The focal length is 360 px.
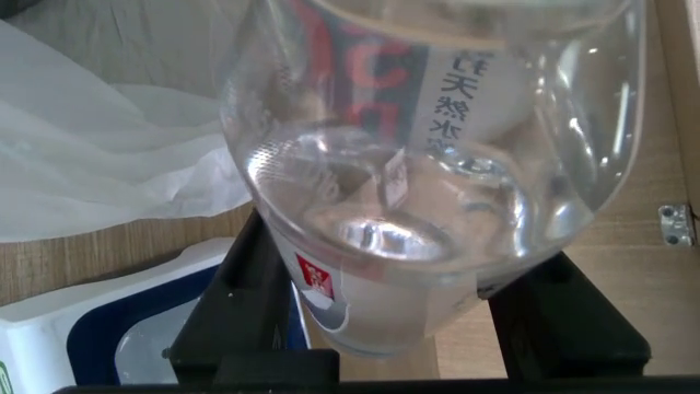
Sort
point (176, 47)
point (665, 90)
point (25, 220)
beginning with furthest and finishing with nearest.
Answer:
point (665, 90)
point (176, 47)
point (25, 220)

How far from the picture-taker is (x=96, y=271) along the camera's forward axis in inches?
6.75

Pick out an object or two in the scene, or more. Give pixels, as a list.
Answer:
- scanner (97, 339)
- clear bottle (438, 163)

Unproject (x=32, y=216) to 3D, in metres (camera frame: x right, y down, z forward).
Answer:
(-0.090, 0.006, 0.100)

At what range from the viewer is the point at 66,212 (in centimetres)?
10.6

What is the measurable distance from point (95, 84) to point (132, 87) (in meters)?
0.019

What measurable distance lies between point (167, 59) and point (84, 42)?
0.041 metres

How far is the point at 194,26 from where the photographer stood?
0.225m

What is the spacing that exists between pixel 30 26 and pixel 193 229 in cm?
12.1

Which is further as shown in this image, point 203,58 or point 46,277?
point 203,58

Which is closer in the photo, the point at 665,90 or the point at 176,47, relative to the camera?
the point at 176,47

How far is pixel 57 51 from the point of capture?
0.170m

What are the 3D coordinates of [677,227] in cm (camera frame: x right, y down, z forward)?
(26.6, 2.6, 28.6)

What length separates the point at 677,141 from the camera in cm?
28.7

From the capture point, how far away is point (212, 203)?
14.5 centimetres

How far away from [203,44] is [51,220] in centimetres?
16.4

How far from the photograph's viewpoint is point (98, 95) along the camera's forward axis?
177 millimetres

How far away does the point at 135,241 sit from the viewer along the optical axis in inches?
7.29
